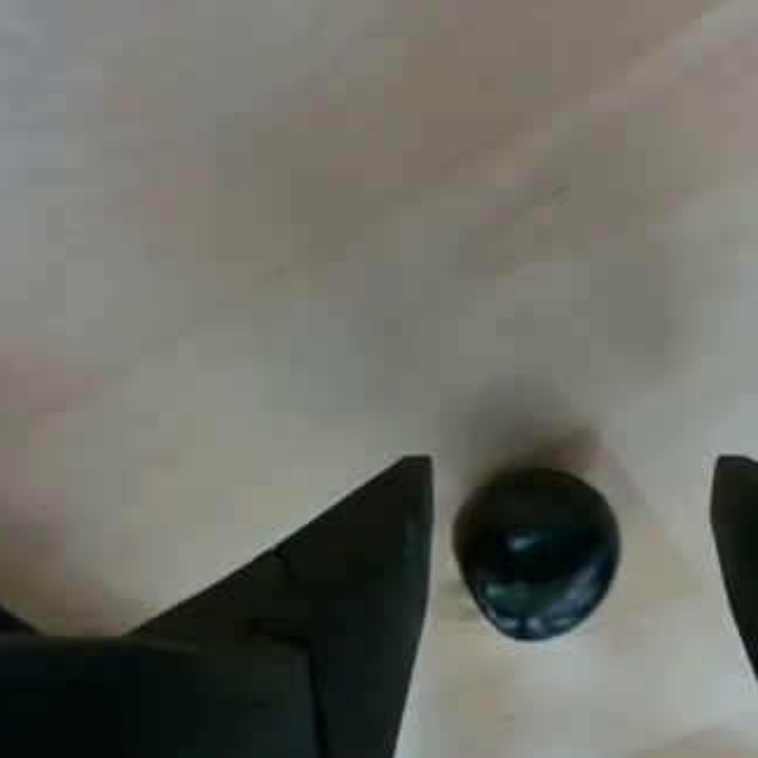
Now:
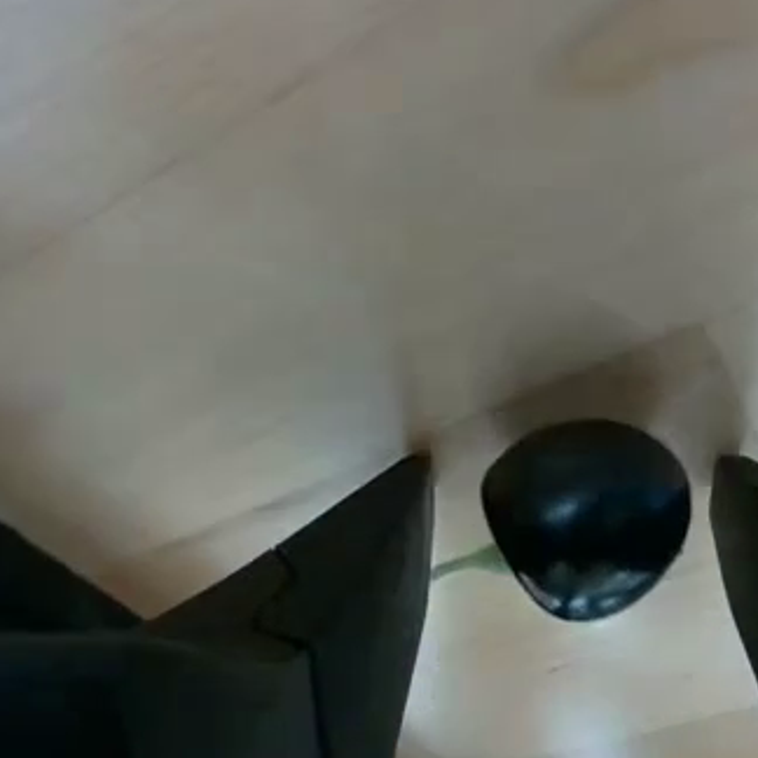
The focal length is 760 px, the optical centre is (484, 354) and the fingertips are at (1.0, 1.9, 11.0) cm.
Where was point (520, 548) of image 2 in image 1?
[484, 576]
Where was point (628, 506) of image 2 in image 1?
[571, 541]
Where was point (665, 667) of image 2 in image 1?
[616, 693]
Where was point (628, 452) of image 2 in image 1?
[571, 495]
